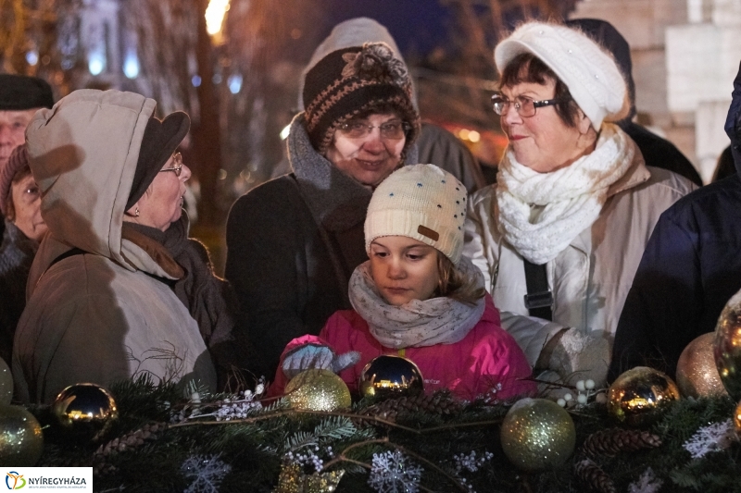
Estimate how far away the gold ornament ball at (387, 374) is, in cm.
274.6
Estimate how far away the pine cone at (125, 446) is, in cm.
234.2
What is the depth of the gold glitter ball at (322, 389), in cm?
269.5
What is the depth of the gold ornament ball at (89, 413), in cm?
240.6
